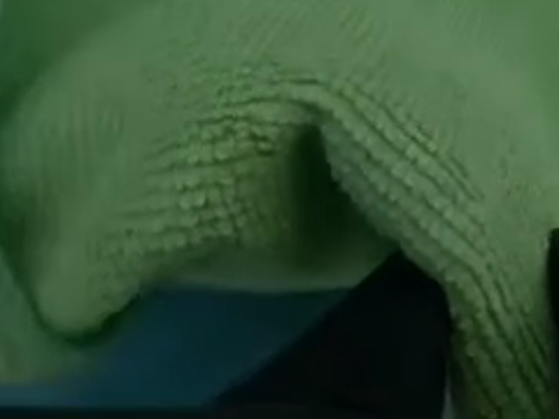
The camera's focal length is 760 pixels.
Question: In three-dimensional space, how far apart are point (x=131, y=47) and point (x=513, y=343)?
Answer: 6.0 cm

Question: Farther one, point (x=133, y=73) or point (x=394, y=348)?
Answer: point (x=133, y=73)

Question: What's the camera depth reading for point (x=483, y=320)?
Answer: 8.7 cm

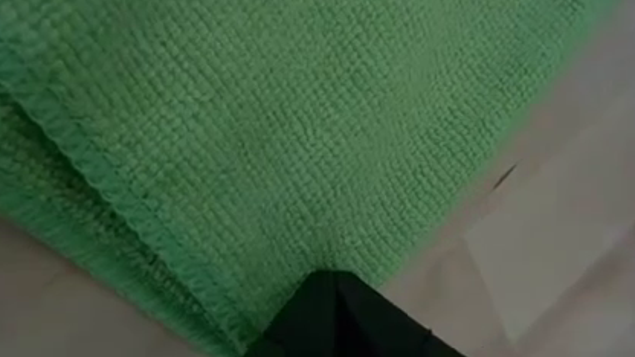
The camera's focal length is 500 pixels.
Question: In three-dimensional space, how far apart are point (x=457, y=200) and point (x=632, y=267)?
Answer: 6.0 cm

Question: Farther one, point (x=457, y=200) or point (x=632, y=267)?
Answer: point (x=632, y=267)

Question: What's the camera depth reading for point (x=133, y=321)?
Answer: 8.0 cm

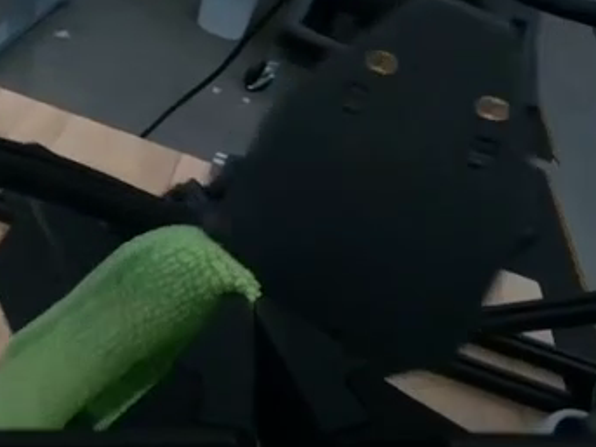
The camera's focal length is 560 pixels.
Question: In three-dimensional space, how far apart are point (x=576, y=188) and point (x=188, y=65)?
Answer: 175.9 cm

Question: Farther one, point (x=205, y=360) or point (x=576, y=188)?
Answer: point (x=576, y=188)

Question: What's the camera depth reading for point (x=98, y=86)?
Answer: 197.6 cm

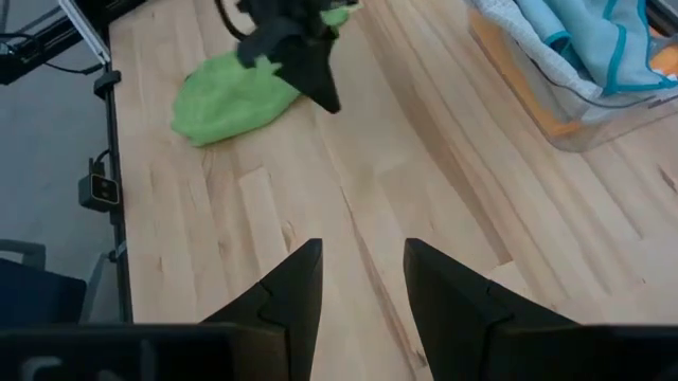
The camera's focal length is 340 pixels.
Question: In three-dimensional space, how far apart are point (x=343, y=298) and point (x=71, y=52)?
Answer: 81.0 cm

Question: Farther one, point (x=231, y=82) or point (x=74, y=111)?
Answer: point (x=74, y=111)

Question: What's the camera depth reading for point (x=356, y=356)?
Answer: 36.4 cm

